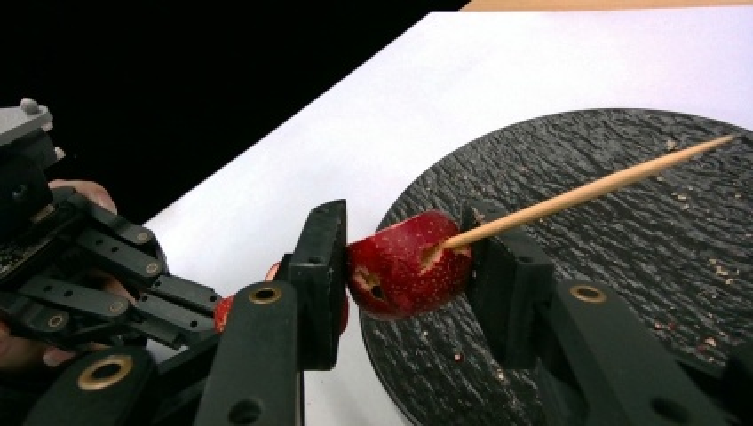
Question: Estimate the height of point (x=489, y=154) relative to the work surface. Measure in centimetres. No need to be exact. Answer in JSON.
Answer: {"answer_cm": 2}

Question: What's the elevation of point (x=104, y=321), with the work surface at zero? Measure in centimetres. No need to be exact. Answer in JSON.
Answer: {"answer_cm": 10}

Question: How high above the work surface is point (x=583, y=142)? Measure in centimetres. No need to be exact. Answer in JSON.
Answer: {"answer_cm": 2}

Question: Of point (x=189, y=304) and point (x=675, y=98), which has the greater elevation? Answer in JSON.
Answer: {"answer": "point (x=189, y=304)"}

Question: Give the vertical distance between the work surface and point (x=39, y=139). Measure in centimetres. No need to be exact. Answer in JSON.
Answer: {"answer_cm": 16}

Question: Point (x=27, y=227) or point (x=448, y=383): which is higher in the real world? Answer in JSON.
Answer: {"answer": "point (x=27, y=227)"}

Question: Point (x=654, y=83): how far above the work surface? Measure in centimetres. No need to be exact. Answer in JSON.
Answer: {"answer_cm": 0}

